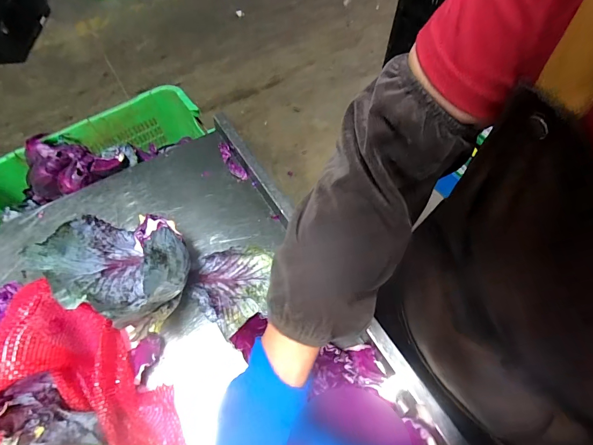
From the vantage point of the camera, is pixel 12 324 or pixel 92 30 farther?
pixel 92 30

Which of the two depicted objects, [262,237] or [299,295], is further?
[262,237]

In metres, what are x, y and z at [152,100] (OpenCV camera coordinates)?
(-0.439, -0.372, 1.025)

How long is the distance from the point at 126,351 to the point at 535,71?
1.776 ft

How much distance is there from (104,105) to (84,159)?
4.221 feet

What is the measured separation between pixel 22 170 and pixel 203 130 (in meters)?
0.508

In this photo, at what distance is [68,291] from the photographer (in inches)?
16.94

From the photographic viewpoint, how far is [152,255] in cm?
39.8

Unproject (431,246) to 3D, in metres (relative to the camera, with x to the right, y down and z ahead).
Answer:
(0.141, 0.025, 0.350)

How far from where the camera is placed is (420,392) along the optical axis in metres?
0.434

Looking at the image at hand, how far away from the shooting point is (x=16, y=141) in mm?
1639

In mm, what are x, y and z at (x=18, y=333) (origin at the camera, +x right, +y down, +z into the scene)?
(-321, 128, 387)

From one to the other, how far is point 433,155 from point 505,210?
60 mm

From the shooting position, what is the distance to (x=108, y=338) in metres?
0.437

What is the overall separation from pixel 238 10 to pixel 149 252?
94.04 inches

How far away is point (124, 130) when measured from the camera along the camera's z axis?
1041mm

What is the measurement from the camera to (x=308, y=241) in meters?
0.287

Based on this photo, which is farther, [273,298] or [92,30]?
[92,30]

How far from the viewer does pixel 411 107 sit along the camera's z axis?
0.764ft

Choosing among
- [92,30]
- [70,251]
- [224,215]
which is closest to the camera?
[70,251]

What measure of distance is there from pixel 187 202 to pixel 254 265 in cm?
19.5

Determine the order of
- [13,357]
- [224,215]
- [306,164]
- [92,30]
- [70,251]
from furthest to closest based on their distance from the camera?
[92,30]
[306,164]
[224,215]
[70,251]
[13,357]

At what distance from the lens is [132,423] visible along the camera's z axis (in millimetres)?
413
